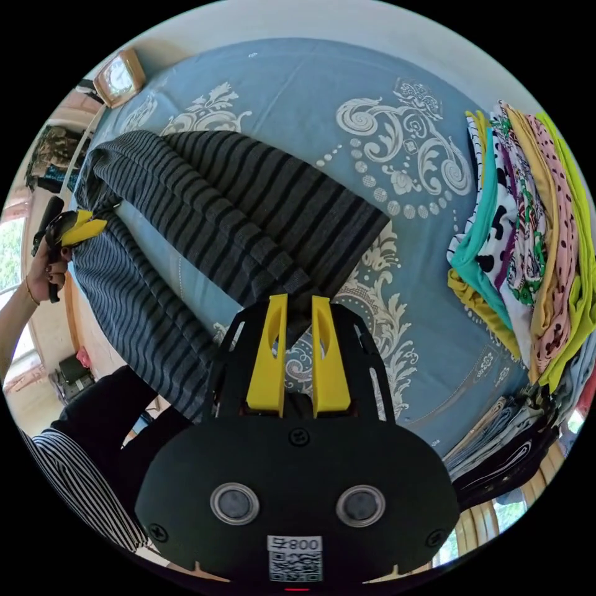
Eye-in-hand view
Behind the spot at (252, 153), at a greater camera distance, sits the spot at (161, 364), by 5.3 centimetres.
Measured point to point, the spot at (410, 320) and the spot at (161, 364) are 34.6 centimetres apart.
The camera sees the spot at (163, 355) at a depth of 20.4 centimetres.
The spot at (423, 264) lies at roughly 16.3 centimetres from the camera.
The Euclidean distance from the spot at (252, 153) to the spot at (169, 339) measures 26.6 centimetres.
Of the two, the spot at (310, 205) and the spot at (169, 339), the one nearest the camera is the spot at (310, 205).
